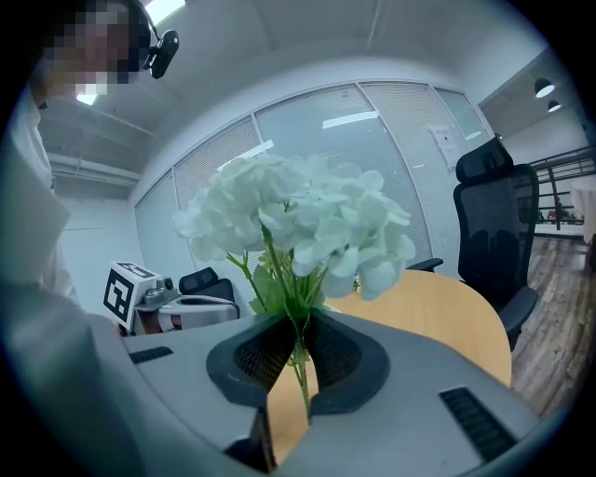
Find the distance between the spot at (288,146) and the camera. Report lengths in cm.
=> Approximately 105.6 centimetres.
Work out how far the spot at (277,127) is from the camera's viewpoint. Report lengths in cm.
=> Approximately 105.6 centimetres.
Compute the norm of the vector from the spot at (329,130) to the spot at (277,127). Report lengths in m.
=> Approximately 0.460 metres.
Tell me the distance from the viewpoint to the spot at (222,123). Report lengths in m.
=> Approximately 1.107 metres.
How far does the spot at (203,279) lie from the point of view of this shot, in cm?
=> Approximately 108.3 centimetres.
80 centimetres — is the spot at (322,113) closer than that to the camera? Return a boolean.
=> False
